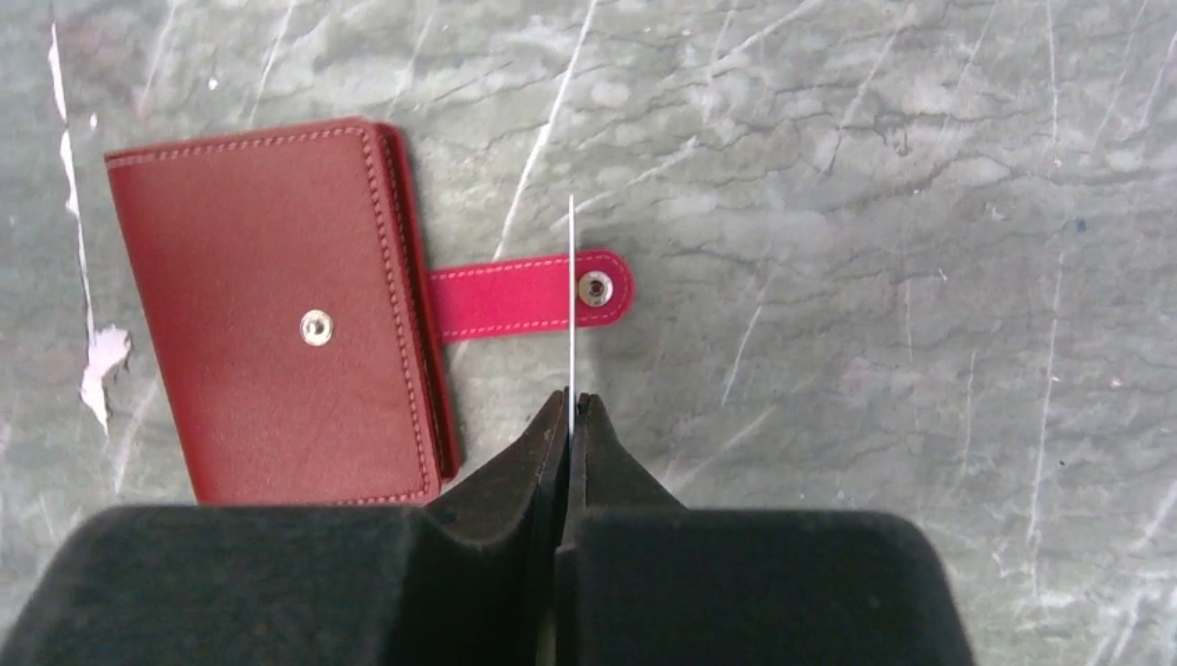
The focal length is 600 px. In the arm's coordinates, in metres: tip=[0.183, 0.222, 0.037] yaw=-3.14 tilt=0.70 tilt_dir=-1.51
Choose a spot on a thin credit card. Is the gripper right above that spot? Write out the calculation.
Thin credit card: at (572, 278)
Spot straight below the gripper: (585, 375)
Error right in the picture: about -0.004 m
Error up in the picture: about 0.029 m
Picture right, in the arm's axes = (cos(yaw), sin(yaw)) = (cos(-3.14), sin(-3.14)) = (-1.000, -0.002)
Picture up, in the arm's axes = (-sin(yaw), cos(yaw)) = (0.002, -1.000)
Move = error right * picture right + error up * picture up = -0.004 * (-1.000, -0.002) + 0.029 * (0.002, -1.000) = (0.004, -0.029) m
Goal = tip + move = (0.183, 0.222) + (0.004, -0.029) = (0.187, 0.193) m
Distance to move = sqrt(0.004^2 + (-0.029)^2) = 0.029 m
Lined up (within 0.02 m)? 0.029 >= 0.02, so no
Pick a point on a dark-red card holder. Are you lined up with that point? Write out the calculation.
Dark-red card holder: at (264, 314)
Spot straight below the gripper: (585, 375)
Error right in the picture: about -0.086 m
Error up in the picture: about 0.021 m
Picture right, in the arm's axes = (cos(yaw), sin(yaw)) = (cos(-3.14), sin(-3.14)) = (-1.000, -0.002)
Picture up, in the arm's axes = (-sin(yaw), cos(yaw)) = (0.002, -1.000)
Move = error right * picture right + error up * picture up = -0.086 * (-1.000, -0.002) + 0.021 * (0.002, -1.000) = (0.086, -0.021) m
Goal = tip + move = (0.183, 0.222) + (0.086, -0.021) = (0.269, 0.201) m
Distance to move = sqrt(0.086^2 + (-0.021)^2) = 0.089 m
Lined up (within 0.02 m)? 0.089 >= 0.02, so no
